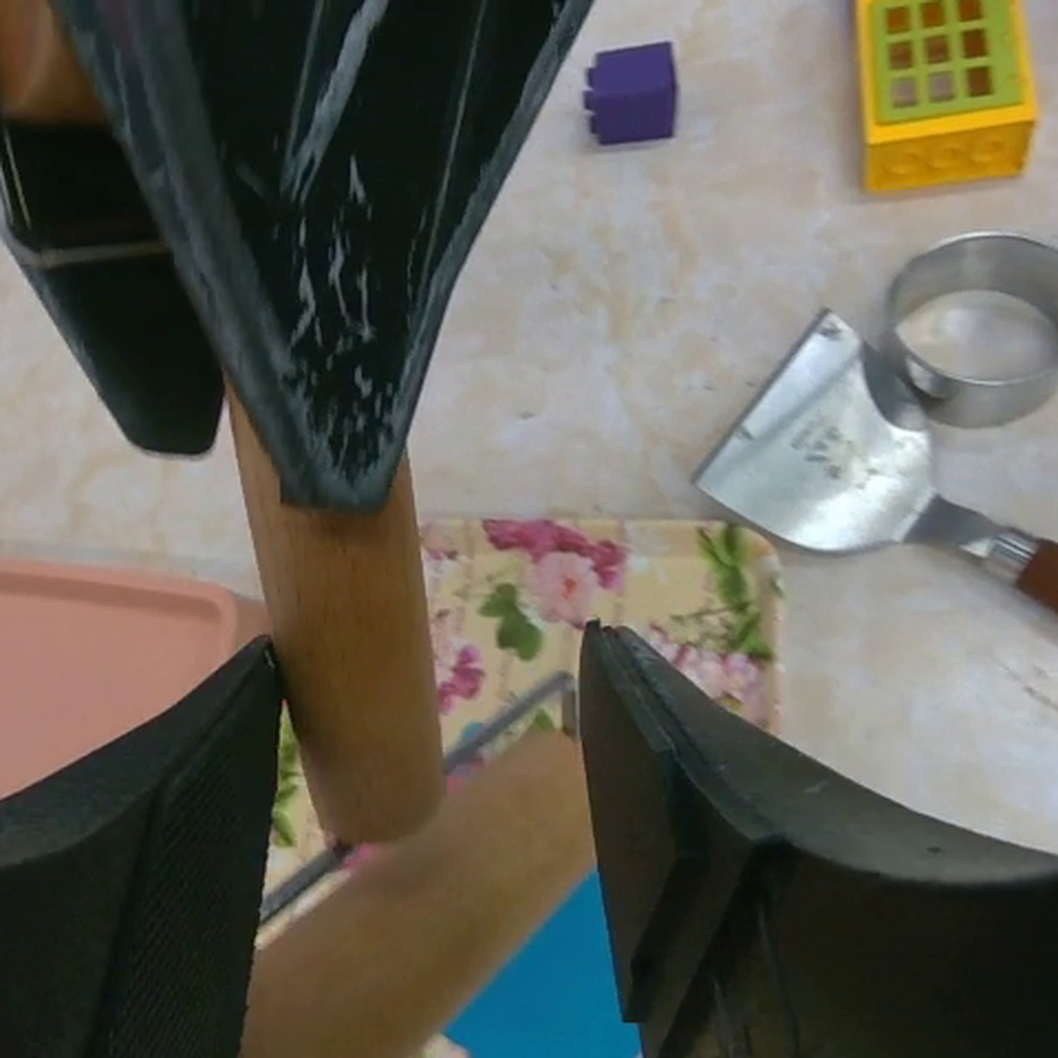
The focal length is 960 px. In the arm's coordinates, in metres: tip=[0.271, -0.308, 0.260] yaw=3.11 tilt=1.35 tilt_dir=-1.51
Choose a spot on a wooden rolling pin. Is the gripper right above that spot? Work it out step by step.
Wooden rolling pin: at (386, 957)
Spot straight below the gripper: (445, 652)
Offset right in the image ≈ -0.012 m
Offset up in the image ≈ -0.043 m
Image right, in the arm's axes = (cos(yaw), sin(yaw)) = (cos(3.11), sin(3.11)) = (-1.000, 0.032)
Image up, in the arm's axes = (-sin(yaw), cos(yaw)) = (-0.032, -1.000)
Move = offset right * image right + offset up * image up = -0.012 * (-1.000, 0.032) + (-0.043) * (-0.032, -1.000) = (0.013, 0.043) m
Goal = tip + move = (0.271, -0.308) + (0.013, 0.043) = (0.284, -0.265) m
Distance to move = sqrt(0.013^2 + 0.043^2) = 0.045 m
Lined up (within 0.02 m)? 0.045 >= 0.02, so no
